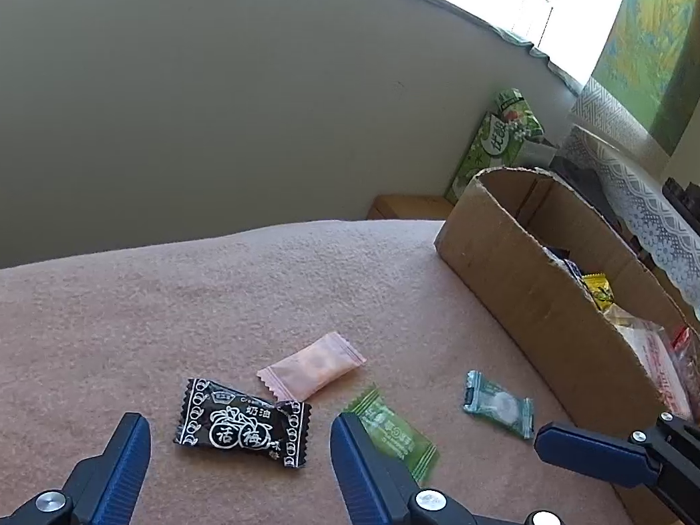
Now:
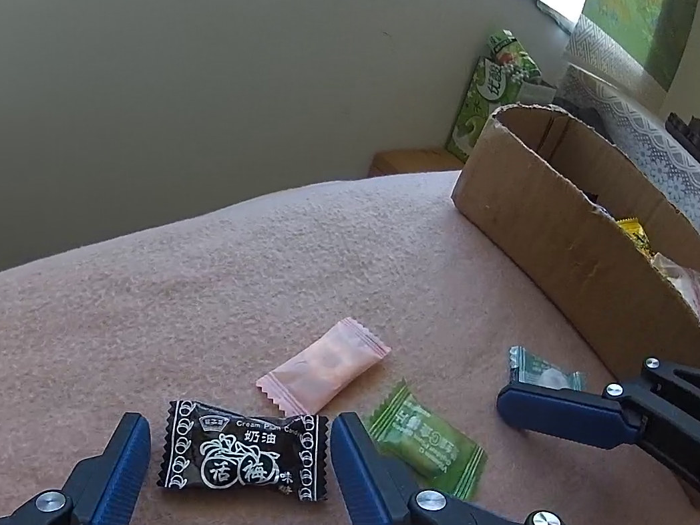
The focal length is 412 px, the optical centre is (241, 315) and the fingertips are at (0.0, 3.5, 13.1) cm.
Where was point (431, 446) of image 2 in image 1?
[393, 438]
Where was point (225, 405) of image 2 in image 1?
[232, 386]
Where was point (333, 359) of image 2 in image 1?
[319, 361]
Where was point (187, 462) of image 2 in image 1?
[199, 426]
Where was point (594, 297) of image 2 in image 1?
[546, 336]
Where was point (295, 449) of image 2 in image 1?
[284, 425]
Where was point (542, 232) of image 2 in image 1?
[506, 278]
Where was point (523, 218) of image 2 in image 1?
[491, 265]
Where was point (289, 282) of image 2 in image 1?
[289, 299]
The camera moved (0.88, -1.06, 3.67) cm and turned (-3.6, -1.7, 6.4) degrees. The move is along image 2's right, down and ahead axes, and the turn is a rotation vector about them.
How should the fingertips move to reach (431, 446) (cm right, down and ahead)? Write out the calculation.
Same point in image 1: (393, 438)
Lens distortion: too large to triangulate
Depth ≈ 12.4 cm
Right of the camera ≈ 6.5 cm
Down from the camera ≈ 4.4 cm
From the fingertips = (right, down, depth) - fingertips = (6.5, 4.4, 12.4) - (0.0, 3.5, 13.1) = (6.5, 0.9, -0.7) cm
Would the fingertips close on that exact spot? no
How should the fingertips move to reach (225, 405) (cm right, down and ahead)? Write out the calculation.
Same point in image 1: (232, 386)
Lens distortion: small
Corrected for the turn = (232, 386) rotated by (3.6, 1.7, -6.4) degrees = (251, 360)
Disparity in y = 360 - 405 = -45 px
Pixels from centre = 360 - 315 = 45 px
Depth = (focal length * move down - pixels from centre * move ahead) / disparity = (412 * (-1.06) - 45 * 3.67) / (-45) = (-436.72 - 165.15) / (-45) = -601.87 / (-45) = 13.4 cm
Right of the camera = (x - centre x) * depth / focal length = (225 - 241) * 13.4 / 412 = -0.5 cm
Down from the camera = (y - centre y) * depth / focal length = (405 - 315) * 13.4 / 412 = 2.9 cm
From the fingertips = (right, down, depth) - fingertips = (-0.5, 2.9, 13.4) - (0.0, 3.5, 13.1) = (-0.5, -0.6, 0.3) cm
Would the fingertips close on that exact spot? yes
